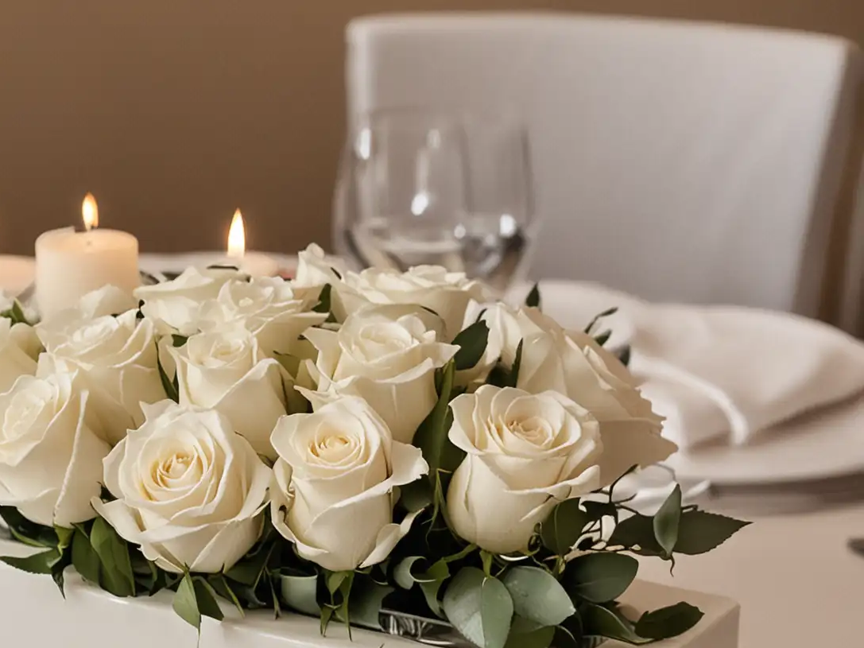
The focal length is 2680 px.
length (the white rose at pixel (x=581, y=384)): 0.089 metres.
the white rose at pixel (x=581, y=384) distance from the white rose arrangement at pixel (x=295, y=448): 0.122 metres.
